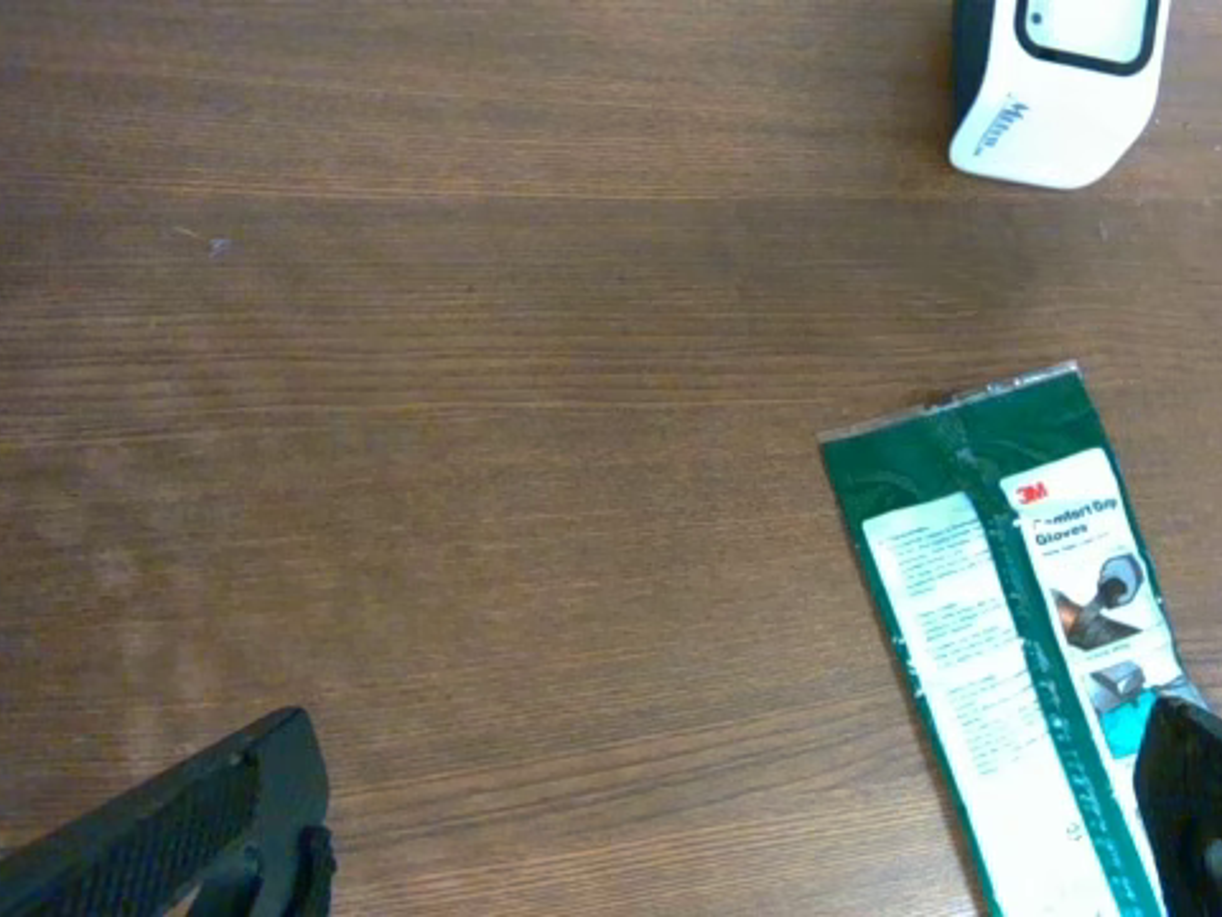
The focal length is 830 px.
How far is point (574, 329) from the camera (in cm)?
37.0
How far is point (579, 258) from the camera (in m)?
0.379
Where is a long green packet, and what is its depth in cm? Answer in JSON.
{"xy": [978, 485], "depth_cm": 38.0}
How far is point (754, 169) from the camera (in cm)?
41.1
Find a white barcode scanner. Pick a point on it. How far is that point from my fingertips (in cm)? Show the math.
Where the fingertips would meet: pixel (728, 753), depth ≈ 9.5 cm
White barcode scanner: pixel (1057, 59), depth ≈ 38.3 cm
Ahead = object depth − fingertip depth = 38.3 − 9.5 = 28.8 cm
Right of the fingertips ≈ 15.1 cm
Down from the fingertips ≈ -22.1 cm
Total distance = √(ahead² + right² + down²) = √(28.8² + 15.1² + (-22.1)²) = 39.3 cm
